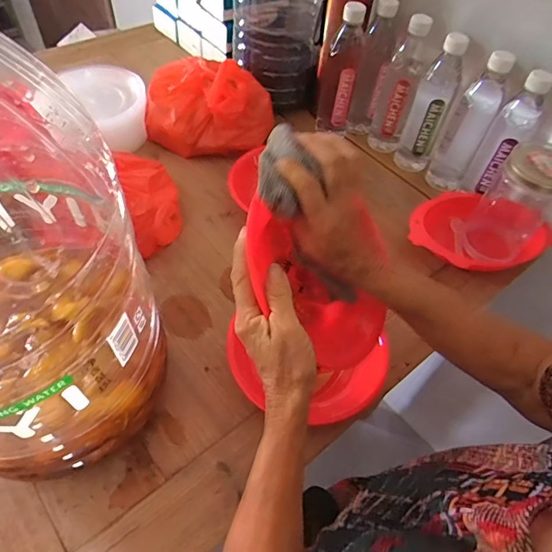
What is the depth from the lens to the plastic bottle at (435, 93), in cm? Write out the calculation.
Edges: (462, 32), (404, 169)
Real span parallel to the image plane ≈ 24.2 cm
Span in the image = √((462 - 404)² + (169 - 32)²) = 149 px
Focal length ≈ 430 px
Distance = focal length · real span / span in the image = 430 · 24.2 / 149 = 69.8 cm
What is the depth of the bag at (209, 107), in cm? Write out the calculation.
Edges: (146, 108), (272, 108)
Real span parallel to the image plane ≈ 21.9 cm
Span in the image = 272 - 146 = 126 px
Distance = focal length · real span / span in the image = 430 · 21.9 / 126 = 74.7 cm
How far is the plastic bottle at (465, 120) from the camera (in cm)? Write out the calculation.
Edges: (508, 51), (435, 187)
Real span parallel to the image plane ≈ 25.0 cm
Span in the image = √((508 - 435)² + (187 - 51)²) = 154 px
Distance = focal length · real span / span in the image = 430 · 25.0 / 154 = 69.8 cm
